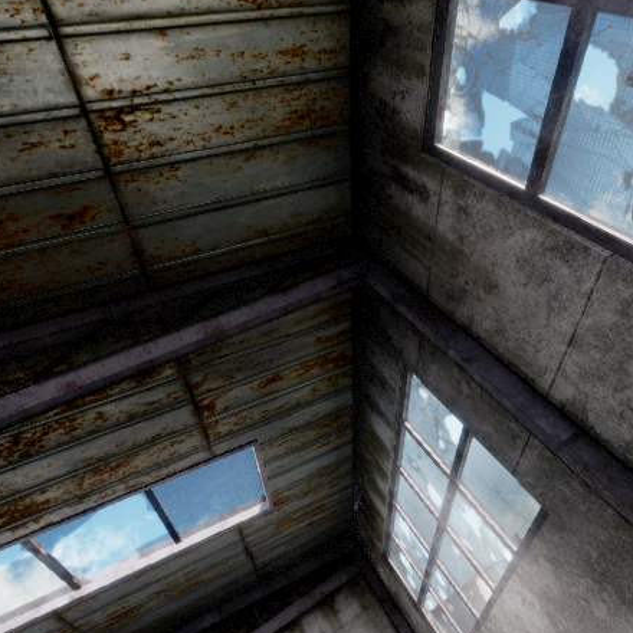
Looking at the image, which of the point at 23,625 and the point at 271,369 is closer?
the point at 271,369

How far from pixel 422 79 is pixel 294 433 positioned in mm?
5201

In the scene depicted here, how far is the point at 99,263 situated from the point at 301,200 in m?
1.89

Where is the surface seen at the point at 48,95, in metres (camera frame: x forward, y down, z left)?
(3.30, -1.51, 1.81)

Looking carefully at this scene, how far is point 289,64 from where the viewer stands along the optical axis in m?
3.75

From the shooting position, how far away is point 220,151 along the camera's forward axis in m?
3.98

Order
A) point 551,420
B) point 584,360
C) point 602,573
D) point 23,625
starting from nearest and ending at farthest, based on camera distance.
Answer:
point 584,360 → point 551,420 → point 602,573 → point 23,625

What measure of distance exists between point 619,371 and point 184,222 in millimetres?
3605

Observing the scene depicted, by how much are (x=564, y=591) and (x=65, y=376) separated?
4622mm

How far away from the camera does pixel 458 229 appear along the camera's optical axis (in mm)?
3463

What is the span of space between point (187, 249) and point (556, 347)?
3269mm

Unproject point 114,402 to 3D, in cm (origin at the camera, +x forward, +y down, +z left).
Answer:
(521, 91, 214)

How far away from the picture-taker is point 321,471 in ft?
26.2

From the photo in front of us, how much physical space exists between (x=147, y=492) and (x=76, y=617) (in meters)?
2.84

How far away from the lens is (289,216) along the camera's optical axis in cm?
463

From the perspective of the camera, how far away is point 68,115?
342 centimetres

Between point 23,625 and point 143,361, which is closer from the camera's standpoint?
point 143,361

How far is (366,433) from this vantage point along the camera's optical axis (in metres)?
7.07

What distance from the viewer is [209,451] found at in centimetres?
639

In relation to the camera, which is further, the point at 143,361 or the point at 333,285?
the point at 333,285

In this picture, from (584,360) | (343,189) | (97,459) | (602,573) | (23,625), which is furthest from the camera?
(23,625)

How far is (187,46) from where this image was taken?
3.42m

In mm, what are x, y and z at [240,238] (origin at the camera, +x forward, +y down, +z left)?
(4567, -771, 717)
